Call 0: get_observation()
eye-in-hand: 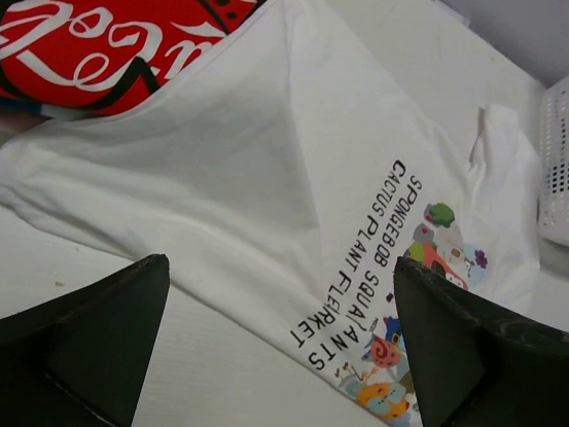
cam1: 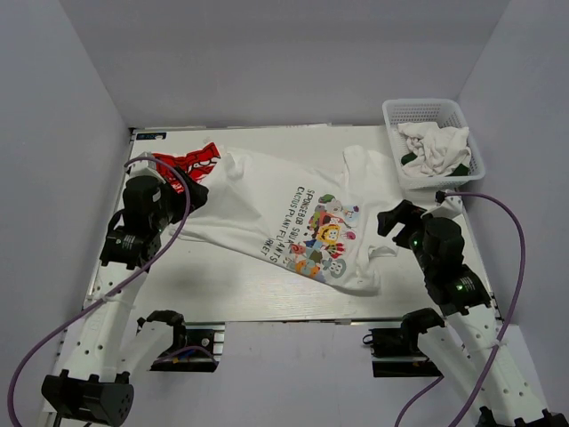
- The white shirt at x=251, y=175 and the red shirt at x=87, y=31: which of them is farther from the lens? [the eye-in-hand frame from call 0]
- The white shirt
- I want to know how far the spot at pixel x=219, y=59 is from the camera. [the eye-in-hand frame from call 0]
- 29.4 centimeters
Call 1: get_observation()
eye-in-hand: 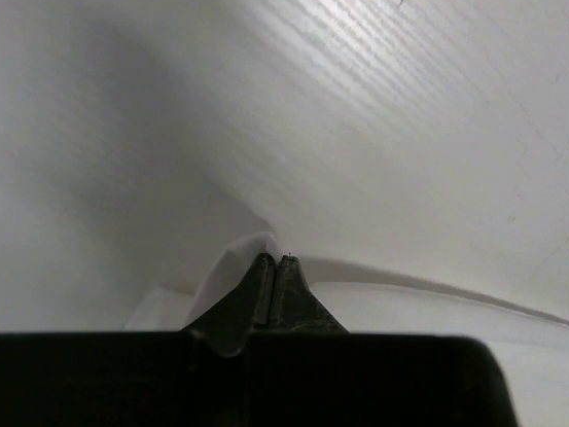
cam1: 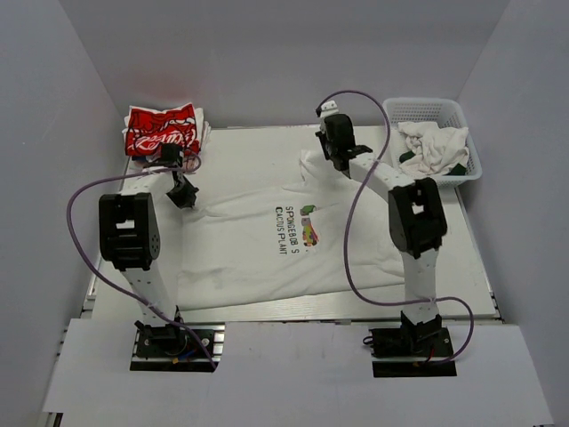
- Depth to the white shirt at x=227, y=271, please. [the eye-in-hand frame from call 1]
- 16.4 centimeters
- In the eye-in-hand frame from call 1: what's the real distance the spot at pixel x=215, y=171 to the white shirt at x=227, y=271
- 4.3 centimeters
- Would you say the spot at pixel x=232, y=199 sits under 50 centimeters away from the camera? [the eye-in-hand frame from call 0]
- Yes
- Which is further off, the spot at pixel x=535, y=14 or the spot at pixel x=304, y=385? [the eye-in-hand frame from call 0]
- The spot at pixel x=535, y=14
